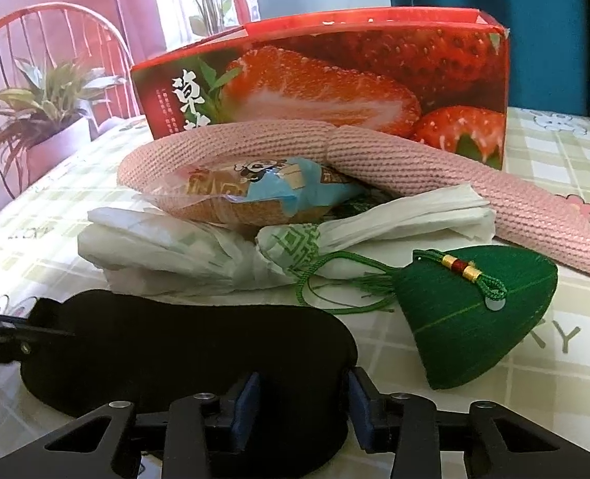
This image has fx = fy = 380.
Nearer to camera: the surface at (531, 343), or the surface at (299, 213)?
The surface at (531, 343)
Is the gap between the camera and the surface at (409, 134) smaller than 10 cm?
No
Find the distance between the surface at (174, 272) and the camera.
21.0 cm
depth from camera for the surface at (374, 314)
19.3 cm
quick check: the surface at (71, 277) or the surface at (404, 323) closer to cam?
The surface at (404, 323)
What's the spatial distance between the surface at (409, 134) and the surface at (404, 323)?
13.6 cm
